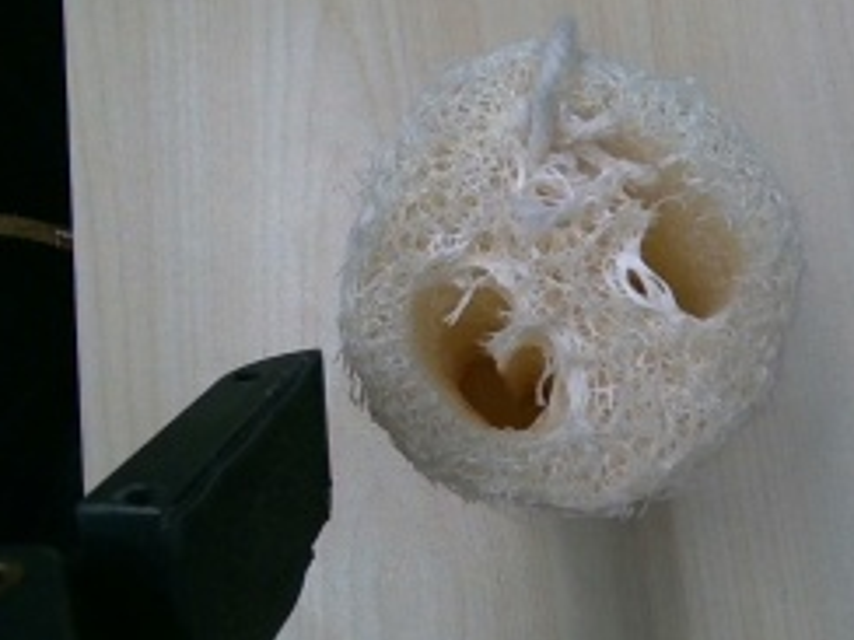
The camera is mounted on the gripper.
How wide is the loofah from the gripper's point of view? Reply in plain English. Somewhere near 2.2in.
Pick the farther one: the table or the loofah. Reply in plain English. The table is the farther one.
